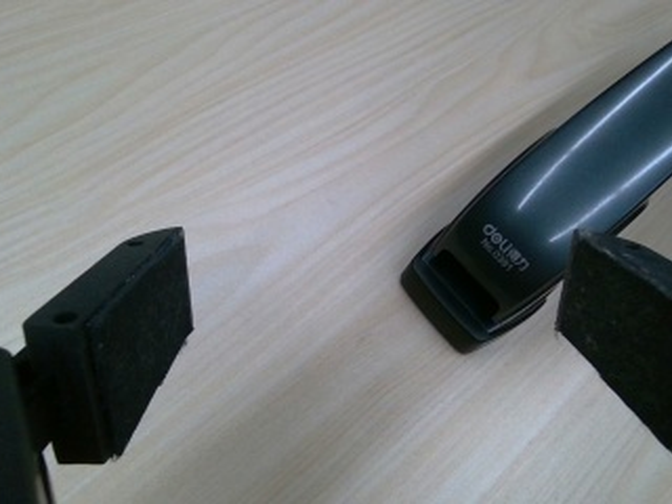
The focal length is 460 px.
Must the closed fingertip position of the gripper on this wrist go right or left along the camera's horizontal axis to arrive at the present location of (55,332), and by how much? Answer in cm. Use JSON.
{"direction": "left", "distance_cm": 5.2}

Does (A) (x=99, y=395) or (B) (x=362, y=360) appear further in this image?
(B) (x=362, y=360)

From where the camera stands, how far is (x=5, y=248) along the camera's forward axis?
0.19 meters

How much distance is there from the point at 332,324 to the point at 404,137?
112 mm

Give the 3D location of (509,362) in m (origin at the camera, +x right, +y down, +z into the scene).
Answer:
(0.074, 0.047, 0.193)

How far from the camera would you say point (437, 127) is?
0.25 metres

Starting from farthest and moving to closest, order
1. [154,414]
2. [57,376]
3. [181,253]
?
[154,414]
[181,253]
[57,376]

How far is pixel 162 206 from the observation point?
0.673 ft

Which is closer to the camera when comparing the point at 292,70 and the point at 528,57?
the point at 292,70

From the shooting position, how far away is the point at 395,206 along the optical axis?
22.2cm

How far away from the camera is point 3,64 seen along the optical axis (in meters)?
0.23

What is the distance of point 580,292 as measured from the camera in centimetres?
9.4

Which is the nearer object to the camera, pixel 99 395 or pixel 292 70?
pixel 99 395

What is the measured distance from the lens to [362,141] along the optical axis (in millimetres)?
238

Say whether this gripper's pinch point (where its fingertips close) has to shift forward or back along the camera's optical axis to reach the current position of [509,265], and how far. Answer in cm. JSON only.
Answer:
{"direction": "forward", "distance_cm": 5.1}

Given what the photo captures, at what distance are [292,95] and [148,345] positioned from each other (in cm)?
19.1

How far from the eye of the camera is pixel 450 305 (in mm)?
182

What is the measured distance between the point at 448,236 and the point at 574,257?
0.08m

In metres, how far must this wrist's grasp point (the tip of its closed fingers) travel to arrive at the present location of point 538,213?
0.08

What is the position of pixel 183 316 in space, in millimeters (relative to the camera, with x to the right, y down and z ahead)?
(-33, 14, 101)

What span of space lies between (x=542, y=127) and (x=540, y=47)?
0.07 metres

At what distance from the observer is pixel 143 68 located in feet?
0.79

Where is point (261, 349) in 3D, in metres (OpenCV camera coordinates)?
(-0.029, 0.039, 0.182)

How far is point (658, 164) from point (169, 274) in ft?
0.58

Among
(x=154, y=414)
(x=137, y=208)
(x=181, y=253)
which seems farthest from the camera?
(x=137, y=208)

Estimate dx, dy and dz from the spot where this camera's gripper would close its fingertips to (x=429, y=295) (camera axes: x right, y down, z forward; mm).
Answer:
(26, 16, 75)

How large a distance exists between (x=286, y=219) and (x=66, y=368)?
0.15m
